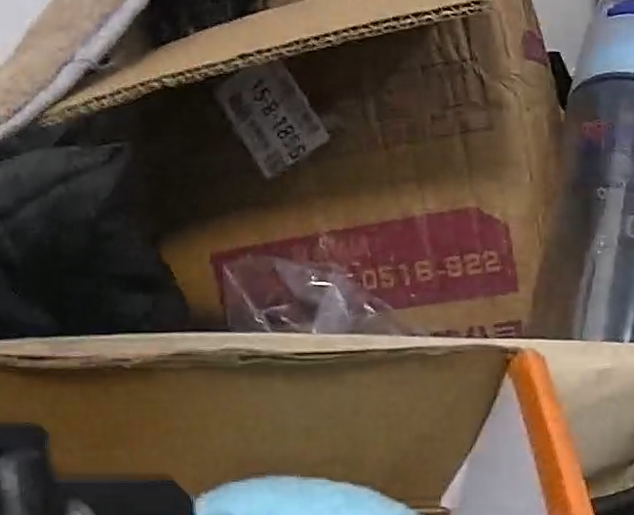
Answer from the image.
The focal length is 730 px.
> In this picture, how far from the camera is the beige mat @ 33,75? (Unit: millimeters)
318 millimeters
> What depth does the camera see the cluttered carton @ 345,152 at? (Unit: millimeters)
363 millimeters
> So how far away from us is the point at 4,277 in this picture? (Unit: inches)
10.1 inches
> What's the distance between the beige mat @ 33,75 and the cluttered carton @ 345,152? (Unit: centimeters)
15.7 centimeters
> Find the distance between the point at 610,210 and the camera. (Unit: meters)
0.318 meters
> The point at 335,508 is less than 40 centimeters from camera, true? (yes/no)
yes
